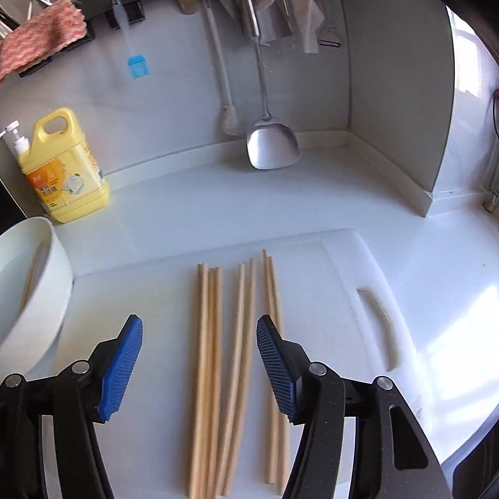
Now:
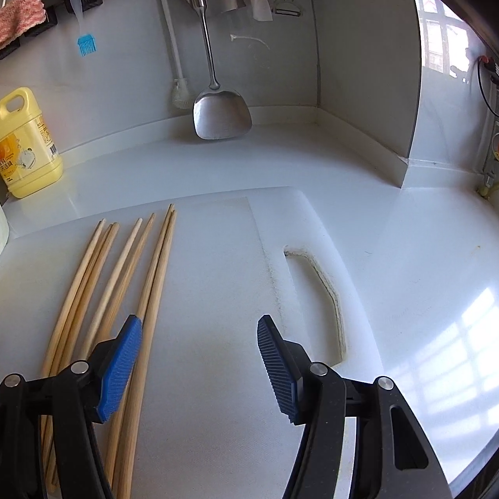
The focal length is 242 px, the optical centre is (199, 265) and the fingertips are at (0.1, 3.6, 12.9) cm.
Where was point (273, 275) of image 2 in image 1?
[355, 311]
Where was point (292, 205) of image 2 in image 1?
[355, 247]
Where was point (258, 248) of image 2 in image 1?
[341, 289]
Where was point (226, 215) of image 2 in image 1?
[311, 259]
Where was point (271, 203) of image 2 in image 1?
[340, 245]
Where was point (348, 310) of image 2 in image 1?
[398, 333]
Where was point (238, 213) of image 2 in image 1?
[318, 257]
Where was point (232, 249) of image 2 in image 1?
[323, 291]
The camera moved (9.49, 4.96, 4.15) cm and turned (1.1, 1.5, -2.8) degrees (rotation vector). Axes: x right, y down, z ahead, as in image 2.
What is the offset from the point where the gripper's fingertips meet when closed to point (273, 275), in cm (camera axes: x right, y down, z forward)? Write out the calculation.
Match in image 1: (355, 311)
Lens distortion: too large to triangulate
Depth by eye ≈ 16.6 cm
Right of the camera = (x - centre x) × depth / focal length = (273 - 199) × 16.6 / 242 = 5.1 cm
Down from the camera = (y - centre y) × depth / focal length = (275 - 265) × 16.6 / 242 = 0.7 cm
From the fingertips = (right, down, depth) - fingertips = (5.1, 0.7, 16.6) - (0.1, 3.6, 12.9) = (5.0, -2.9, 3.7) cm
Would closing now pinch that exact spot? no
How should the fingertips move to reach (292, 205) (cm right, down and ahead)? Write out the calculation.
Match in image 1: (355, 247)
Lens distortion: too large to triangulate
Depth by eye ≈ 21.4 cm
Right of the camera ≈ 8.8 cm
Down from the camera ≈ -5.8 cm
From the fingertips = (right, down, depth) - fingertips = (8.8, -5.8, 21.4) - (0.1, 3.6, 12.9) = (8.7, -9.4, 8.5) cm
Would closing now pinch that exact spot? no
